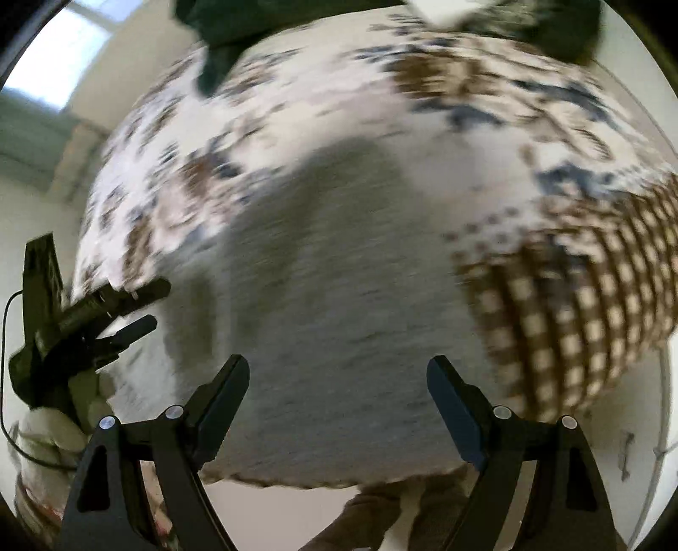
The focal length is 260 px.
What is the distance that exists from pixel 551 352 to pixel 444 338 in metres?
0.094

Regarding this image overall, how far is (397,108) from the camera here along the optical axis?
0.233 meters

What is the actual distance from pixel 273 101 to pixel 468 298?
38.2 cm

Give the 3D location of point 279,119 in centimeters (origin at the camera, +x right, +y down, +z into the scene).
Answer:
(-8.4, -22.8, 30.1)

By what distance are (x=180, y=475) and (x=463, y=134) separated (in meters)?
0.296

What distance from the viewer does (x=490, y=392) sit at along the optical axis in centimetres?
16.0

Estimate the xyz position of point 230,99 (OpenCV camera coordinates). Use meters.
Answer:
(-0.214, -0.360, 0.378)

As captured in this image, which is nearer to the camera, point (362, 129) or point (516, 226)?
point (516, 226)

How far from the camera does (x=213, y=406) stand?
0.075 meters

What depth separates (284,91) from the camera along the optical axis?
31.6cm

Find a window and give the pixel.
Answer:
(64, 55)

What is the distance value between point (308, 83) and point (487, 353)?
0.407 meters

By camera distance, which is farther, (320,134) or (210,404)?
(320,134)

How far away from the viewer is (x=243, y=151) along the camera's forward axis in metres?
0.316

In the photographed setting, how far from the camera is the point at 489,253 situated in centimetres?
17.7

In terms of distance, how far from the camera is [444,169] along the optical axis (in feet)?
0.663

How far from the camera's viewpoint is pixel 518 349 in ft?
0.519
